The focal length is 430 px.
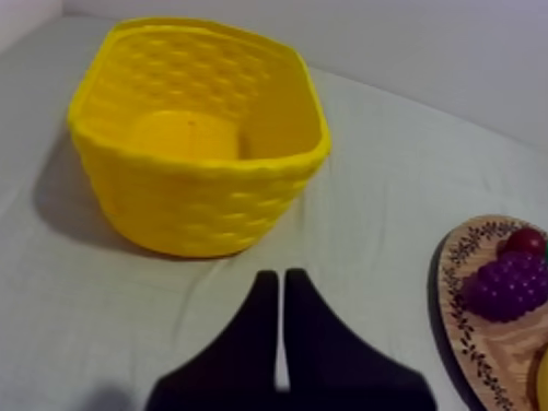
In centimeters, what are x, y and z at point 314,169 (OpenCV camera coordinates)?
(2.9, -2.5, 30.0)

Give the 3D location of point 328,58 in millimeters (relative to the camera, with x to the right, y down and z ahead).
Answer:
(91, -246, 674)

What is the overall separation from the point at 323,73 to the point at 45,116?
43.7 cm

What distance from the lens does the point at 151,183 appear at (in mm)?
265

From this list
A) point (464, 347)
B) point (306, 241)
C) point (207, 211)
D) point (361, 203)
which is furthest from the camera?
point (361, 203)

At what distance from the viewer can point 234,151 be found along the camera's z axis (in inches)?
18.36

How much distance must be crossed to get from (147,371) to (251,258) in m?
0.14

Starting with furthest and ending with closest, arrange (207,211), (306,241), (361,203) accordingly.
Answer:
(361,203)
(306,241)
(207,211)

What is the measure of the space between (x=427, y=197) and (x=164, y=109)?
13.12 inches

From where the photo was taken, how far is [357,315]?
13.62 inches

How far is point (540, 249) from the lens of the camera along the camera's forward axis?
413 mm

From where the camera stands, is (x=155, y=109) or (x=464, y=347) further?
(x=155, y=109)

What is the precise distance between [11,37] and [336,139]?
51.9 cm

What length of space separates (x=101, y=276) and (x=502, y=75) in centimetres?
69.6

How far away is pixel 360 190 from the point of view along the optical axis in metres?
0.48

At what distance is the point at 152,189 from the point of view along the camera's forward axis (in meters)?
0.27

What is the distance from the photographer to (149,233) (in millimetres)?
316

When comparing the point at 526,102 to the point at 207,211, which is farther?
the point at 526,102

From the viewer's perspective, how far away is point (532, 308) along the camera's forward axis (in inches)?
14.07

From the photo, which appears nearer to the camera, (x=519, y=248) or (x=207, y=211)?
(x=207, y=211)

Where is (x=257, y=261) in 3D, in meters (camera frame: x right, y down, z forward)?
(-0.014, 0.049, 0.365)

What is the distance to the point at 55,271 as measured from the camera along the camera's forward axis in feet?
0.99

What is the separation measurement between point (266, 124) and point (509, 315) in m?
0.32
